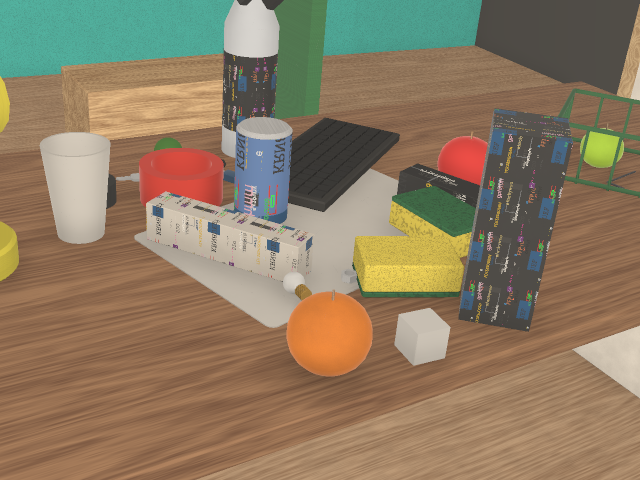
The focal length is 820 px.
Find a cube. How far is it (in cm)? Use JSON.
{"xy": [422, 336], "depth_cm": 76.2}
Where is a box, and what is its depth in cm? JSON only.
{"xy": [514, 217], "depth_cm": 78.9}
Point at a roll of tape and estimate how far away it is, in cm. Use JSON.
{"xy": [181, 185], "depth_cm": 99.1}
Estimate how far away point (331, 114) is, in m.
1.392
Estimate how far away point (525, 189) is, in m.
0.774
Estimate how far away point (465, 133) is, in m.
1.359
